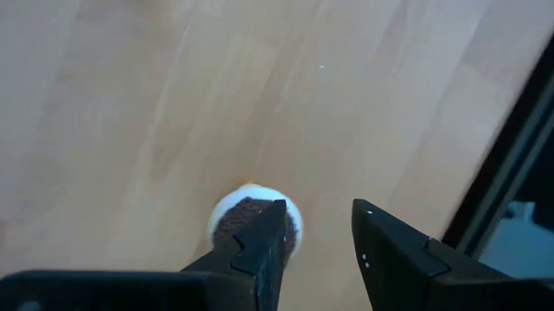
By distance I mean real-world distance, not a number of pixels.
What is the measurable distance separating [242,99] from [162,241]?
9.0cm

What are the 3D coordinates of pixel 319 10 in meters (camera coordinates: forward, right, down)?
(0.157, 0.022, -0.077)

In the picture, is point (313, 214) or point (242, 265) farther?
point (313, 214)

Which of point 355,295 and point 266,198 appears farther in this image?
point 355,295

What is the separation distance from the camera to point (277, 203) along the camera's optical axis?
0.098 m

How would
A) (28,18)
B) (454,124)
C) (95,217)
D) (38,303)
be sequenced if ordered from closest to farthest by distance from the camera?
(38,303) < (28,18) < (95,217) < (454,124)

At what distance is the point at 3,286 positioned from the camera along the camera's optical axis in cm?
3.5

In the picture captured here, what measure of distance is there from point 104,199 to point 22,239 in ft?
0.146

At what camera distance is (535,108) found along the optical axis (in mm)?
188

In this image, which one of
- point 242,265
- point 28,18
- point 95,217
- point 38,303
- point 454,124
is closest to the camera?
point 38,303

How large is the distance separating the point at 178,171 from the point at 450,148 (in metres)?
0.168

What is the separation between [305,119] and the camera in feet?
0.547

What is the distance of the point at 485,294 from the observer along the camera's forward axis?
0.142ft

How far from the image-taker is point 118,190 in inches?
6.12

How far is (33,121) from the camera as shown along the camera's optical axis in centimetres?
14.3

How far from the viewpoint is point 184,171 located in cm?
16.0

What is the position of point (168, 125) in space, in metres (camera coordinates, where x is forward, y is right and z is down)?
(0.154, -0.056, -0.015)

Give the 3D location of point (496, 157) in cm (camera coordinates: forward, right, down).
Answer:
(19.2, 14.6, 0.2)

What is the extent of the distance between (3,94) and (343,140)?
17.0cm

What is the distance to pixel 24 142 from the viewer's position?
0.144 metres

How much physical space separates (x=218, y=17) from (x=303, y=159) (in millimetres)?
87

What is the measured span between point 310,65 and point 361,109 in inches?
1.53
